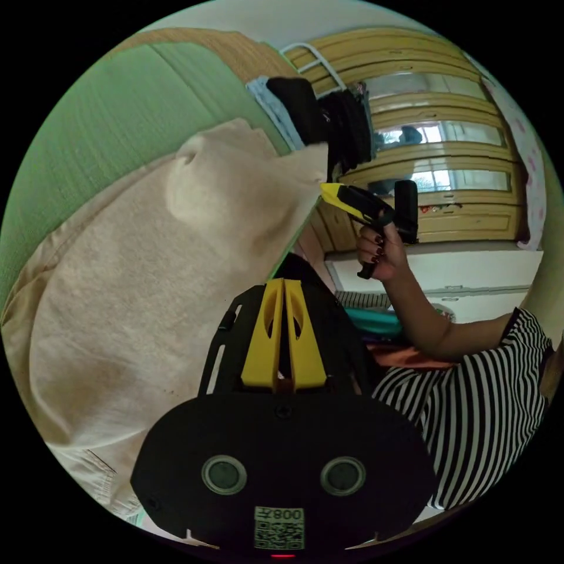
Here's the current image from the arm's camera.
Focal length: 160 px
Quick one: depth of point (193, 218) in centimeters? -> about 18.7 cm
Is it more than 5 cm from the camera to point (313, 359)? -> yes
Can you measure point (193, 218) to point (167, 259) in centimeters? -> about 6.3 cm
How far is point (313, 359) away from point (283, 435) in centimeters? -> about 3.6 cm
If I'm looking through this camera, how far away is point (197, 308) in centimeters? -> about 19.6 cm
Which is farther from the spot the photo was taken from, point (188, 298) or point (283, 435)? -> point (188, 298)
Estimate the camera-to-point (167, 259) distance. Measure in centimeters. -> about 16.6 cm
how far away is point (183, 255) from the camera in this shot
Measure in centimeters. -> about 18.0 cm
